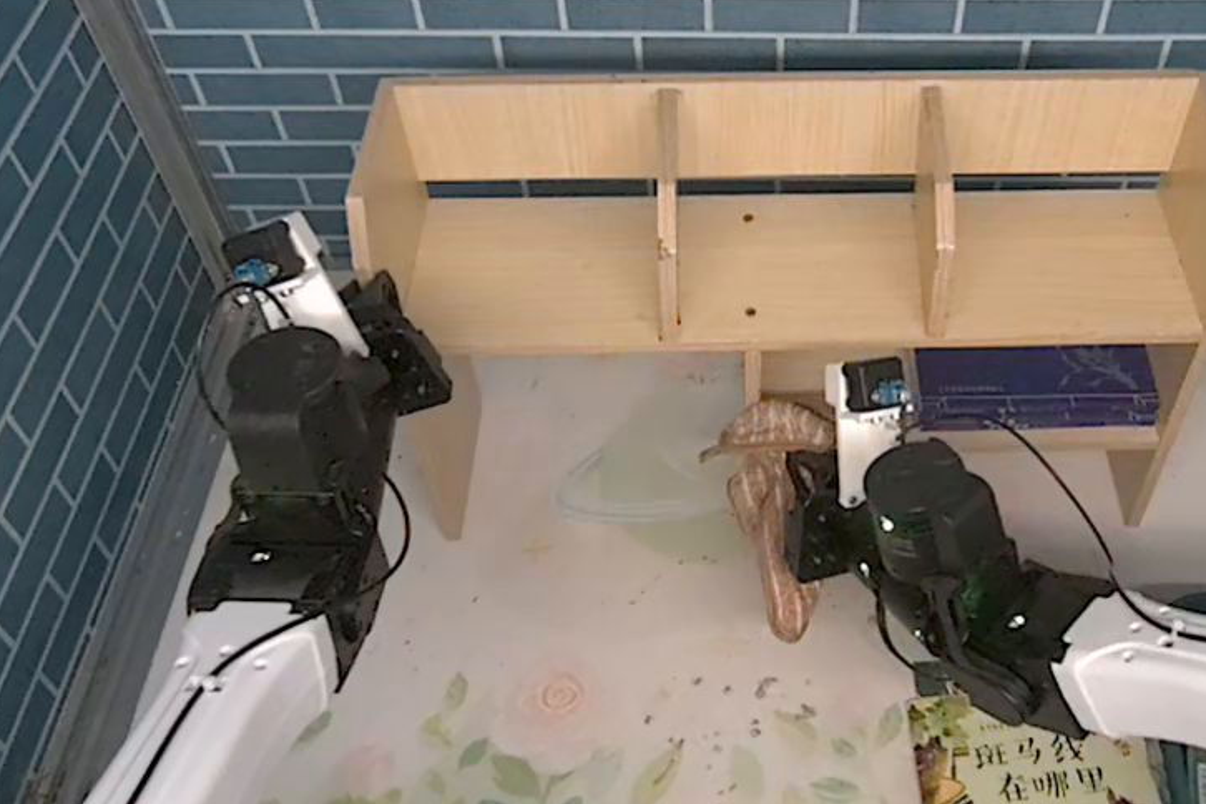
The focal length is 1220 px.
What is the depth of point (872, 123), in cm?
87.3
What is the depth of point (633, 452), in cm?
109.1
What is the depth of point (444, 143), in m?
0.87
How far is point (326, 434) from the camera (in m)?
0.61
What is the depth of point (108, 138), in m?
1.05
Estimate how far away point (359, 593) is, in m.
0.61
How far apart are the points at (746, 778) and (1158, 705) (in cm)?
39.5
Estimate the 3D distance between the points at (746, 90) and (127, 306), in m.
0.61
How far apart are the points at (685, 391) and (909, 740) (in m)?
0.39
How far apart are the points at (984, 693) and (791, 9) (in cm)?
62.2
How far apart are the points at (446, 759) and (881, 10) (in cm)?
69.8
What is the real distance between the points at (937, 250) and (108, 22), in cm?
73.9
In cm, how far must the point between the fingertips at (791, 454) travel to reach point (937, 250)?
18.6
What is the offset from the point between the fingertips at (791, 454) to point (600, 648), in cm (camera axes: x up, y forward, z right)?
-16.0, 10.0, -14.9
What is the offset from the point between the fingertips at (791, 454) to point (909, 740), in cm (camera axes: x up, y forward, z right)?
-21.8, 5.1, 8.9
